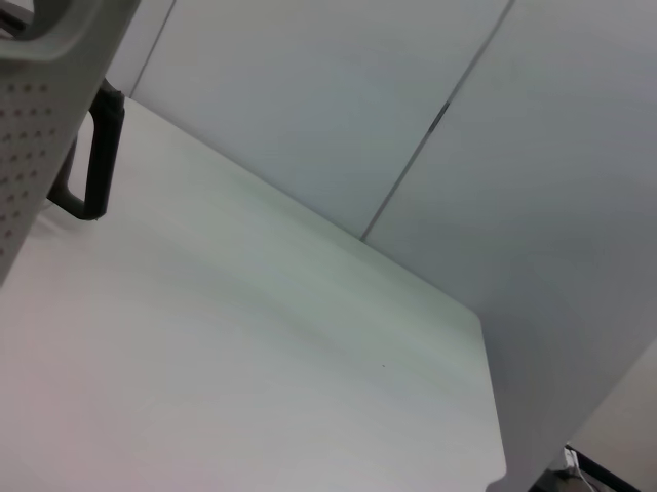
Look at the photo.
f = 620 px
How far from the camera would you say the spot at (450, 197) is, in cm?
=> 85.0
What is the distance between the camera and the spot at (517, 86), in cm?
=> 80.4
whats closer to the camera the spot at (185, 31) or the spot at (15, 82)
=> spot at (15, 82)
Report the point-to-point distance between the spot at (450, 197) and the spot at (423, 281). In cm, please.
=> 12.3
